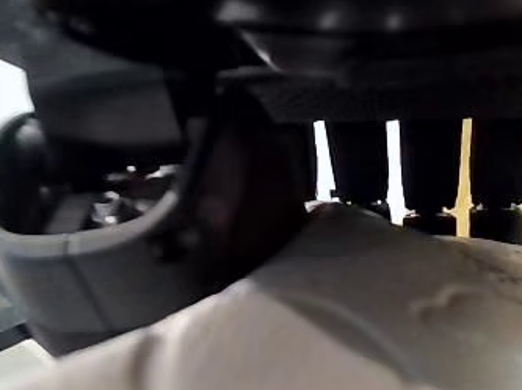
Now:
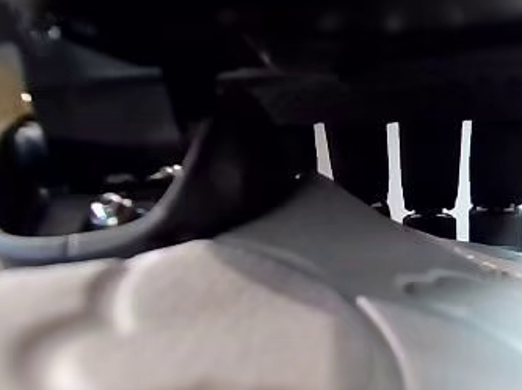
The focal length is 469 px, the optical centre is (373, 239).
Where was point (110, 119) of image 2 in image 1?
on the gripper
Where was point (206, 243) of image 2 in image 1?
moved
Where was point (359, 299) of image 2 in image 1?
moved
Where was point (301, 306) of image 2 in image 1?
moved
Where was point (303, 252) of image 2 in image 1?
moved
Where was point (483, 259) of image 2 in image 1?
moved
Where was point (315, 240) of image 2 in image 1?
moved
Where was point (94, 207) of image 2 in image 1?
moved
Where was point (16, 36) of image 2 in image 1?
on the gripper
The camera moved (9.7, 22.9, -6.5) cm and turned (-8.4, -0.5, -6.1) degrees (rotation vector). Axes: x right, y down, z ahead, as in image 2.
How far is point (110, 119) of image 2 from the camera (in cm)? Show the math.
Same point in image 1: it moves with the camera, so can't triangulate
Estimated depth ≈ 5.7 cm
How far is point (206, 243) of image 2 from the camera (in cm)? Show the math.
Same point in image 1: it moved, so can't triangulate
Estimated depth ≈ 6.2 cm
